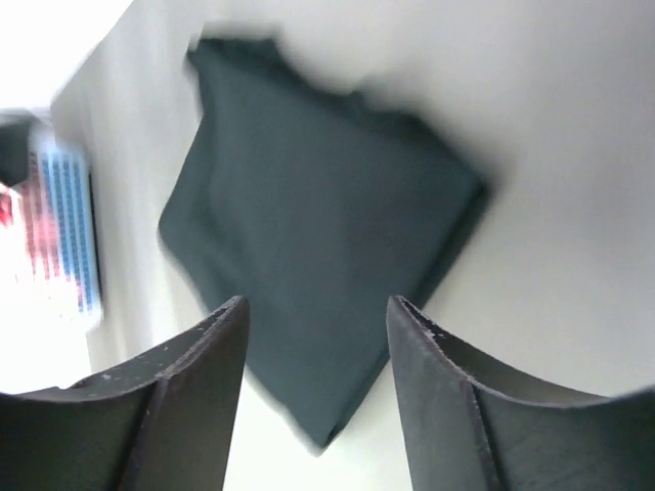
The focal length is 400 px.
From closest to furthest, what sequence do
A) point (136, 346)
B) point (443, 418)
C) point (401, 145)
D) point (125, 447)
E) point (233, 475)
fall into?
point (125, 447) → point (443, 418) → point (401, 145) → point (233, 475) → point (136, 346)

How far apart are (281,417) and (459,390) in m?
0.30

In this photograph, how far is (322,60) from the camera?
10.19 inches

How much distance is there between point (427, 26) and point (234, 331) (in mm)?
183

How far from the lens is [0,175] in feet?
1.08

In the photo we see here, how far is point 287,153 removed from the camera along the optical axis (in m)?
0.27

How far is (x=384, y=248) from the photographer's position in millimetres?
225

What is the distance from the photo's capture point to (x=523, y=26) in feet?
0.58

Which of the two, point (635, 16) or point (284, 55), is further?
point (284, 55)

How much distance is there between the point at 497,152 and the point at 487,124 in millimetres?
15

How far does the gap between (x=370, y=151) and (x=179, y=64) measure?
26.9 centimetres

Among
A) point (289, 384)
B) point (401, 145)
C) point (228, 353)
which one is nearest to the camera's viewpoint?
point (228, 353)

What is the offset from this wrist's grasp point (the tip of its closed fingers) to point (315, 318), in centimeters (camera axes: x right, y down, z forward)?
(-0.4, 2.5, 11.0)

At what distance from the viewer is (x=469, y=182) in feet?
0.61

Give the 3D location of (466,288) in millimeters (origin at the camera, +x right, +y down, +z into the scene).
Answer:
(73, 21, 210)

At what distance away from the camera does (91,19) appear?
19.82 inches

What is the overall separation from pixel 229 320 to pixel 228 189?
216 millimetres

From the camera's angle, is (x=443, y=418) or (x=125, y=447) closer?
(x=125, y=447)

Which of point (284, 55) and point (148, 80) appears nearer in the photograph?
point (284, 55)

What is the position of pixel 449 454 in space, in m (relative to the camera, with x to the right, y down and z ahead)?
(0.024, 0.041, 0.078)

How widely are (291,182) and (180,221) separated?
0.465 feet

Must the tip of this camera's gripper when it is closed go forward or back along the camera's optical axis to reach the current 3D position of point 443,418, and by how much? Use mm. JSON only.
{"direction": "back", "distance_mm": 66}

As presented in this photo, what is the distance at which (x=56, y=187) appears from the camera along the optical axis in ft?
1.85

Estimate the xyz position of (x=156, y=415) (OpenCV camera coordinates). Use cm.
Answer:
(-2.8, 2.8, 6.6)

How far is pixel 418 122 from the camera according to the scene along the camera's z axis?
0.21 metres

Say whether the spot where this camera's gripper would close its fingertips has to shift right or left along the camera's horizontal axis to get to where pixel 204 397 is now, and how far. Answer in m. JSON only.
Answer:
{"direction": "left", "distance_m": 0.025}

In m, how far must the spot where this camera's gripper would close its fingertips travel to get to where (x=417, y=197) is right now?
0.09
